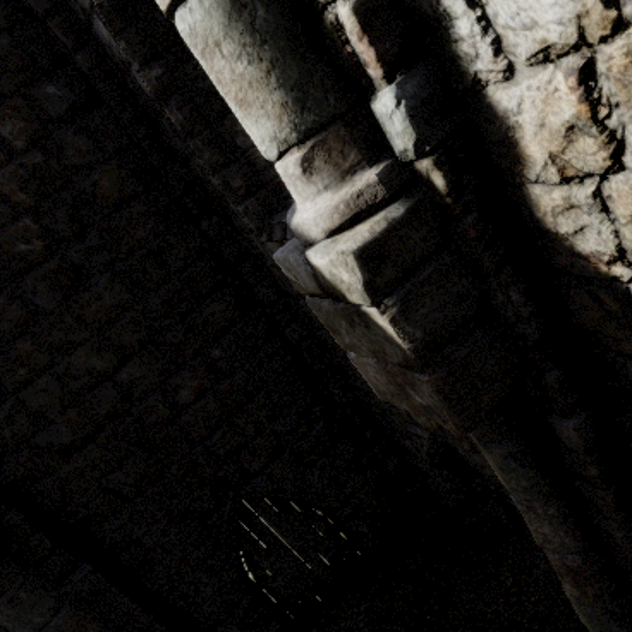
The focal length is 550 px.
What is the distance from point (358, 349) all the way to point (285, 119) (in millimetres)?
1372

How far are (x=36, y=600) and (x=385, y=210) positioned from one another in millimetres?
6293

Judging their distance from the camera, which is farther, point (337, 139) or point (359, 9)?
point (337, 139)

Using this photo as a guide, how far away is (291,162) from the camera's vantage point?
2.72 metres

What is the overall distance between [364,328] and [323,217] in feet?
2.09

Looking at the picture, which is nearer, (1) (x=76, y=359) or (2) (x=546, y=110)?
(2) (x=546, y=110)

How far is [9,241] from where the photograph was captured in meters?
6.36

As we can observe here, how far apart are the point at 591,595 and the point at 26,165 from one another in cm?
682

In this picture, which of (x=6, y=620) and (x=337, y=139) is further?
(x=6, y=620)

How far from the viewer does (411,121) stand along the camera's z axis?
2.31 m

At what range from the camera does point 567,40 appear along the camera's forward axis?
1770 mm

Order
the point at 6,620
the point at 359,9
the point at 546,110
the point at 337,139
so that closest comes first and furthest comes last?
the point at 546,110 < the point at 359,9 < the point at 337,139 < the point at 6,620

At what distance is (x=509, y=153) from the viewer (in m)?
2.31

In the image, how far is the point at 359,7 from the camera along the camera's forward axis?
2.20 m

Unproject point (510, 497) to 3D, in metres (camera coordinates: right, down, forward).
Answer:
(2.07, 1.92, 5.50)

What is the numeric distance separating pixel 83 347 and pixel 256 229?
100.0 inches

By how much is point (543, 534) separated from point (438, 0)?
3.46 m

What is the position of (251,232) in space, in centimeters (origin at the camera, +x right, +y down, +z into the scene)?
(-68, -90, 628)

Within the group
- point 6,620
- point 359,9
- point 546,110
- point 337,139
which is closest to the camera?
point 546,110

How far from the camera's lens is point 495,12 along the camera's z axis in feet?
6.34

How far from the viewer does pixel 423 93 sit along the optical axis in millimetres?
2309

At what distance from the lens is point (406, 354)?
2.72 meters

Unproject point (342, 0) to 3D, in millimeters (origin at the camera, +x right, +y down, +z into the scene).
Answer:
(116, -1187, 2198)
